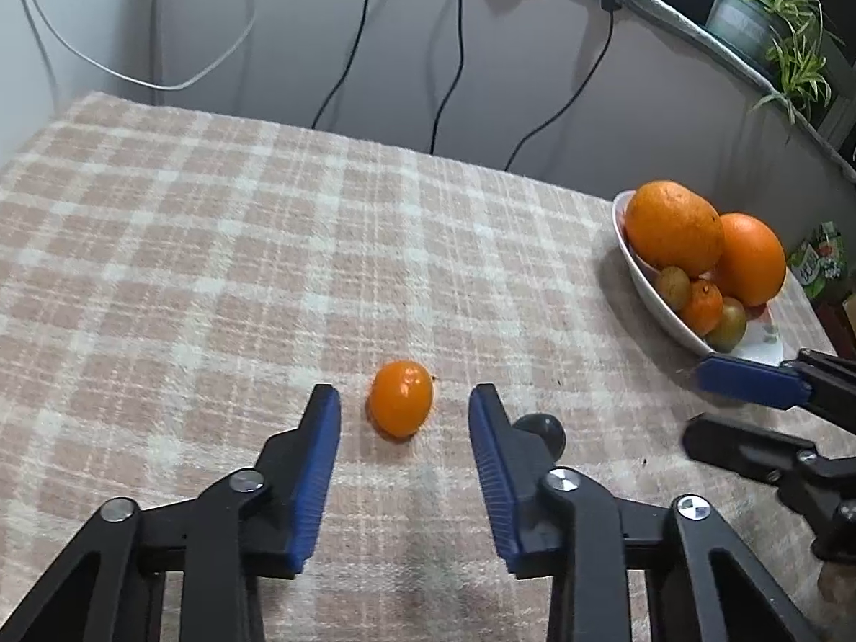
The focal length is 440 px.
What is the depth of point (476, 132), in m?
0.498
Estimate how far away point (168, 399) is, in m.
0.141
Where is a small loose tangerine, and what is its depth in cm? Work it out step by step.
Location: (401, 398)
Edge pixels: (381, 436), (418, 362)
Size in the image = √((418 − 381)² + (436 − 362)²) = 83 px
Real size ≈ 3.1 cm
Depth = focal length × real size ÷ size in the image = 440 × 3.1 ÷ 83 = 16.4 cm
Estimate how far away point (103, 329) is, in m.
0.149
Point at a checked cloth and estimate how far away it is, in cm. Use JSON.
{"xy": [140, 265], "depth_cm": 17.5}
